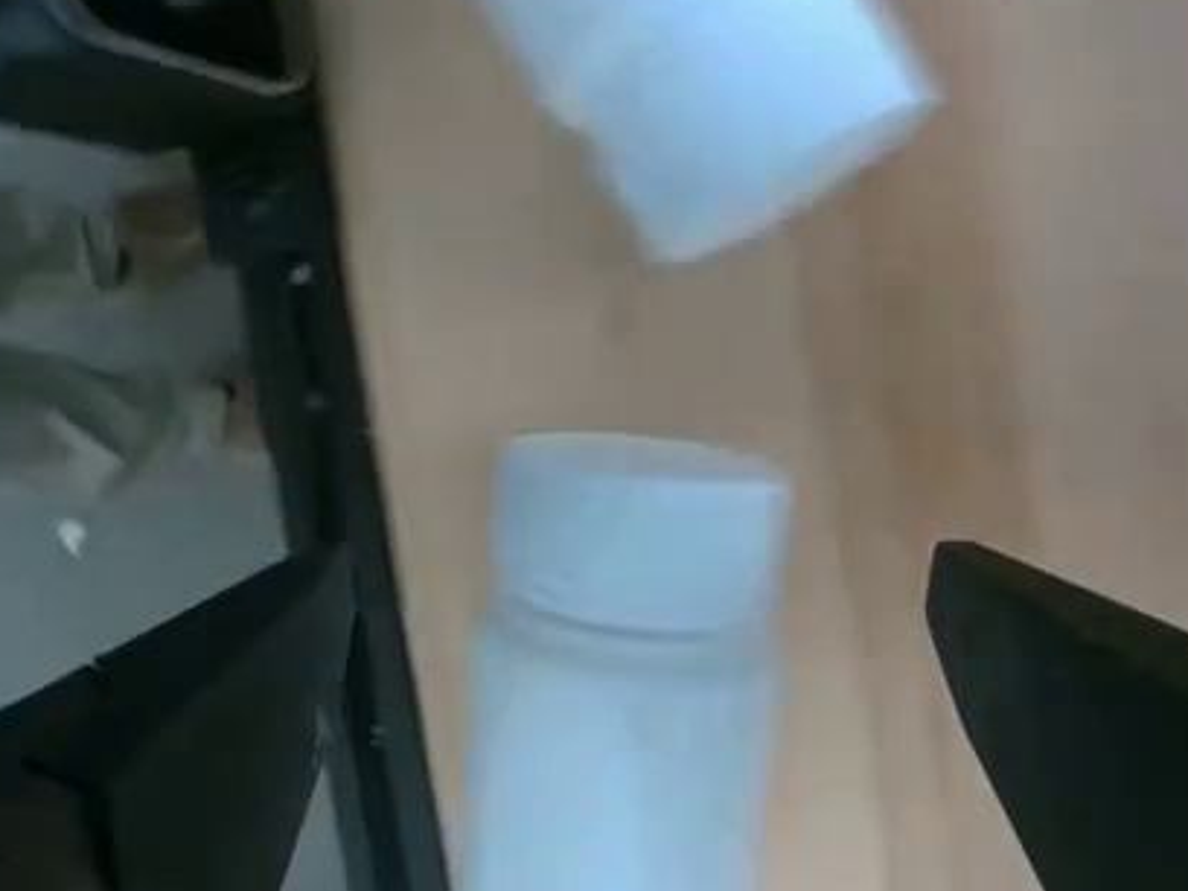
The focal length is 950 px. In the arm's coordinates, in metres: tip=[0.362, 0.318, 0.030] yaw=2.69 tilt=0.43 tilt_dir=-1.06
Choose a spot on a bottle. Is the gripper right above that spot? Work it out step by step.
Bottle: pixel (627, 665)
Spot straight below the gripper: (687, 572)
Gap right in the image ≈ -0.008 m
Gap up in the image ≈ -0.013 m
Image right, in the arm's axes = (cos(yaw), sin(yaw)) = (cos(2.69), sin(2.69)) = (-0.900, 0.436)
Image up, in the arm's axes = (-sin(yaw), cos(yaw)) = (-0.436, -0.900)
Move = gap right × image right + gap up × image up = -0.008 × (-0.900, 0.436) + (-0.013) × (-0.436, -0.900) = (0.013, 0.008) m
New position = tip + move = (0.362, 0.318) + (0.013, 0.008) = (0.375, 0.326) m
Distance to move = √(0.013² + 0.008²) = 0.015 m
Lined up (within 0.02 m)? 0.015 < 0.02, so yes
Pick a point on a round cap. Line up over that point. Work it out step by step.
Round cap: pixel (642, 519)
Spot straight below the gripper: (687, 572)
Gap right in the image ≈ -0.005 m
Gap up in the image ≈ 0.006 m
Image right, in the arm's axes = (cos(yaw), sin(yaw)) = (cos(2.69), sin(2.69)) = (-0.900, 0.436)
Image up, in the arm's axes = (-sin(yaw), cos(yaw)) = (-0.436, -0.900)
Move = gap right × image right + gap up × image up = -0.005 × (-0.900, 0.436) + 0.006 × (-0.436, -0.900) = (0.002, -0.008) m
New position = tip + move = (0.362, 0.318) + (0.002, -0.008) = (0.364, 0.310) m
Distance to move = √(0.002² + (-0.008)²) = 0.008 m
Lined up to begin with (within 0.02 m)? 0.008 < 0.02, so yes
